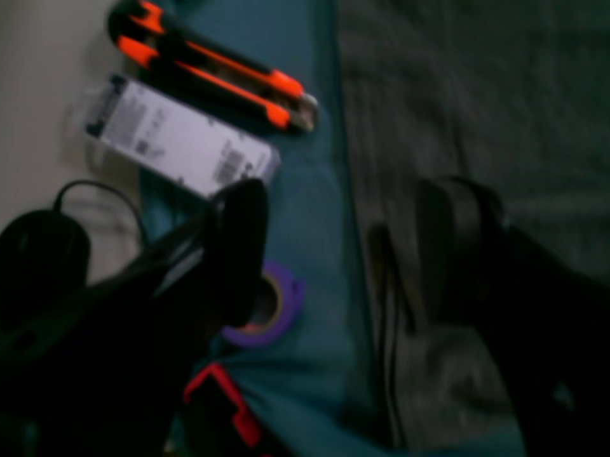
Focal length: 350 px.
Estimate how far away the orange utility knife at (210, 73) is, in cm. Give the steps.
True size: about 3.5 cm
Opposite edges: (199, 95), (224, 48)
Apparent size = sqrt((224 - 199)^2 + (95 - 48)^2) = 53 px
Depth = focal length * true size / apparent size = 350 * 3.5 / 53 = 23.1 cm
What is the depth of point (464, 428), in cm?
19.3
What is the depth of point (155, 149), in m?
0.220
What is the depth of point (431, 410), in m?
0.195
